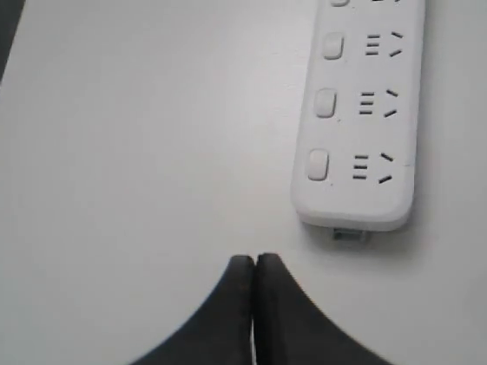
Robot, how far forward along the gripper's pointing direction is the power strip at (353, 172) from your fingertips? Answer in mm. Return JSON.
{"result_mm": 136}
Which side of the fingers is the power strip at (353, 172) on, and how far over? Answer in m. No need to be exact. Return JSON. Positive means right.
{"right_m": 0.06}
